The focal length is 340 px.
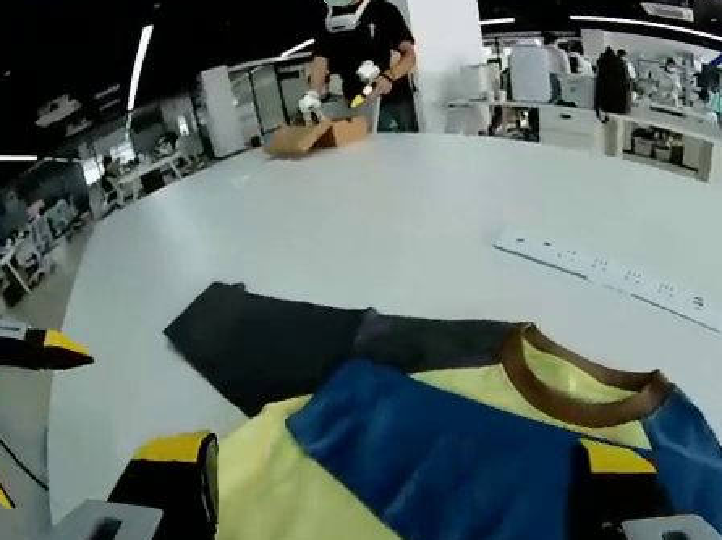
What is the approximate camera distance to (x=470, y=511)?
14.7 centimetres

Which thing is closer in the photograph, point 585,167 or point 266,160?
point 585,167

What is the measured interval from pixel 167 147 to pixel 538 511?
19.384ft

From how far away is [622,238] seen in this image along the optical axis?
355 mm

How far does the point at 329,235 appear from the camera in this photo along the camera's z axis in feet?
1.65

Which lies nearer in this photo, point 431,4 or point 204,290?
point 204,290

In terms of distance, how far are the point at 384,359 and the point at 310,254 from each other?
0.23m

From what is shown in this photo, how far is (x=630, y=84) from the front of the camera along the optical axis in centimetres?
133.9

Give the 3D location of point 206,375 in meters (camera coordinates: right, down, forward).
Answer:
(-0.146, 0.097, 0.287)

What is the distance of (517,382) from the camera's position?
0.22 meters

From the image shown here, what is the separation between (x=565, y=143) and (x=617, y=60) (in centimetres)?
67.3

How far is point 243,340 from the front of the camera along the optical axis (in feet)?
1.05

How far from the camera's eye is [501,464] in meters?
0.17

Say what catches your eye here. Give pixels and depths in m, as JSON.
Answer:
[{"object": "brown collar", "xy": [577, 364], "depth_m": 0.213}, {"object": "cardboard box", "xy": [308, 136], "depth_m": 1.097}, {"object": "grey template", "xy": [277, 340], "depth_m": 0.313}, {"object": "white power strip", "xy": [609, 277], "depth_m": 0.295}, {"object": "person", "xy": [350, 41], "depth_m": 1.158}]

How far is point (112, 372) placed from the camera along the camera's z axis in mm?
311

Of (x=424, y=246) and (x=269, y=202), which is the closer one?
(x=424, y=246)

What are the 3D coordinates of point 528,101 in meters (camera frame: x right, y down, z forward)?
(1.074, -1.130, 1.857)

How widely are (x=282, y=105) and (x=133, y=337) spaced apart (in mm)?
5687
